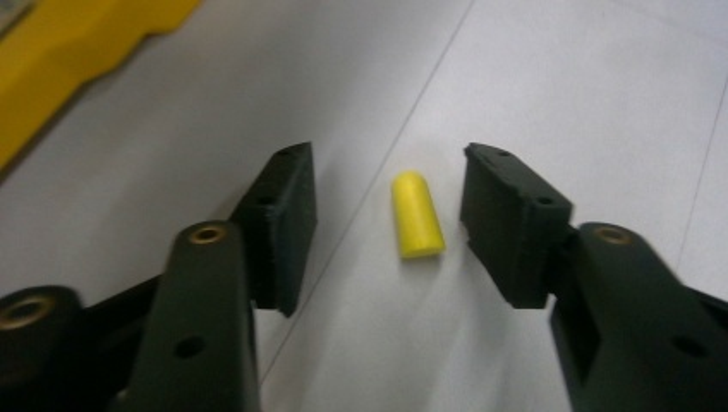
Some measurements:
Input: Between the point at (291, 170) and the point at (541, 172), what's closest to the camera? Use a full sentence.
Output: For the point at (291, 170) versus the point at (541, 172), closer to the camera is the point at (291, 170).
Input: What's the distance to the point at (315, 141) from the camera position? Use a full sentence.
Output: Relative to the camera, the point at (315, 141) sits at a depth of 115 millimetres.
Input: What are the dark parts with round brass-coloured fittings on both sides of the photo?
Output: The gripper's jaws
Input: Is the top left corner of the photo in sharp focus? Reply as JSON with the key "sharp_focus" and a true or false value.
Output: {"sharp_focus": false}
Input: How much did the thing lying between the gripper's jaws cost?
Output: I can't tell its price from a photo.
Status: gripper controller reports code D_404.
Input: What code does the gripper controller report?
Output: The gripper controller reports code D_404.
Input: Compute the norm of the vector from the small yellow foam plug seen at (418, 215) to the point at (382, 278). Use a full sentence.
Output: distance from the small yellow foam plug seen at (418, 215) to the point at (382, 278) is roughly 21 millimetres
